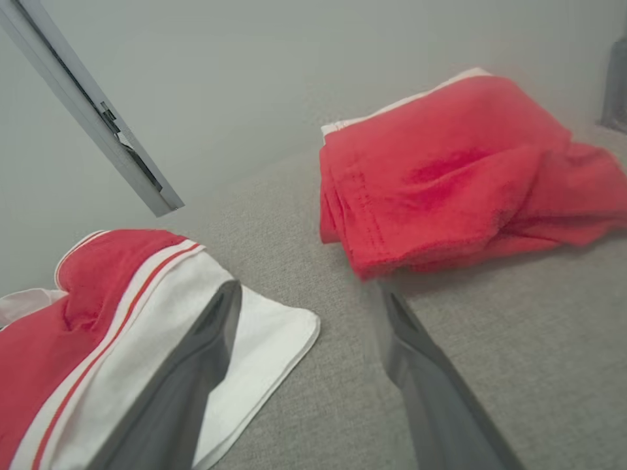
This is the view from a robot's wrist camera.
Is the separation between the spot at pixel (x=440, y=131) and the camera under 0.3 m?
yes
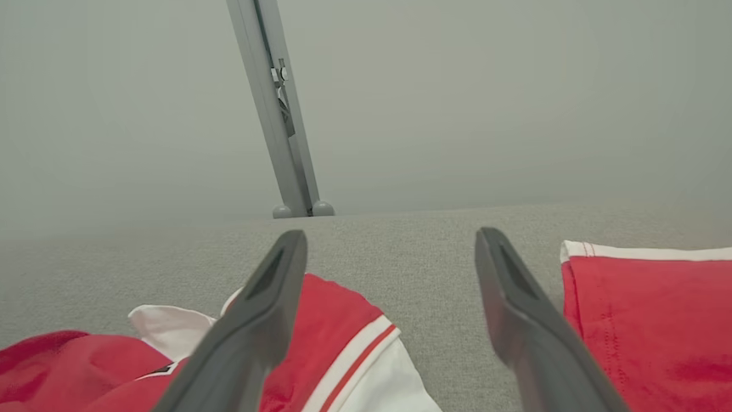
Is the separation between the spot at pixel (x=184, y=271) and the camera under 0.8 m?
yes
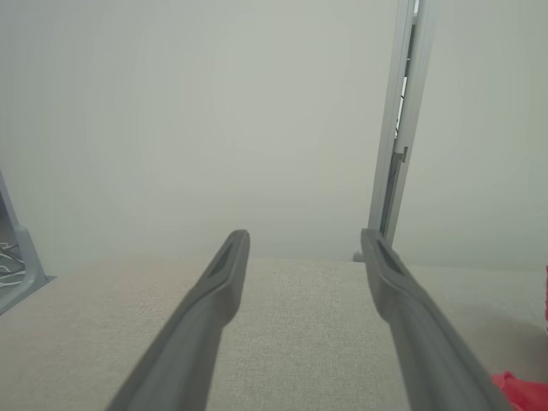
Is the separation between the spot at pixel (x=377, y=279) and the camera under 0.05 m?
no
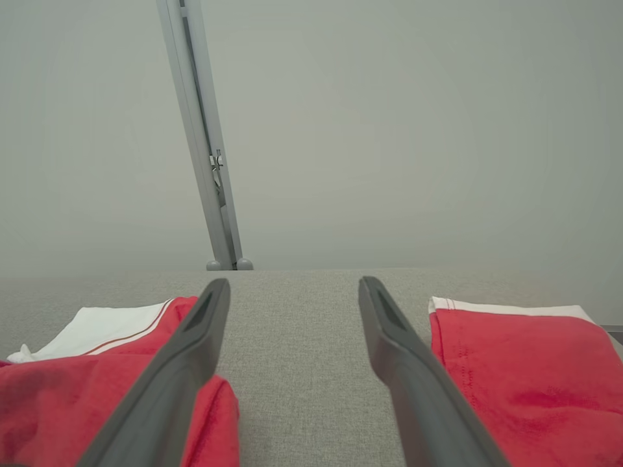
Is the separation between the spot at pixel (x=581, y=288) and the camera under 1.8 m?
yes
